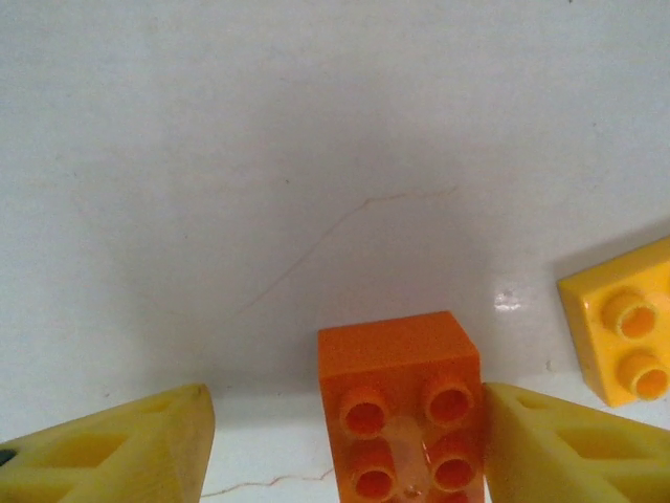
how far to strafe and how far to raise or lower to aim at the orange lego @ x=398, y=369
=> Right by 1.0 centimetres and up by 1.8 centimetres.
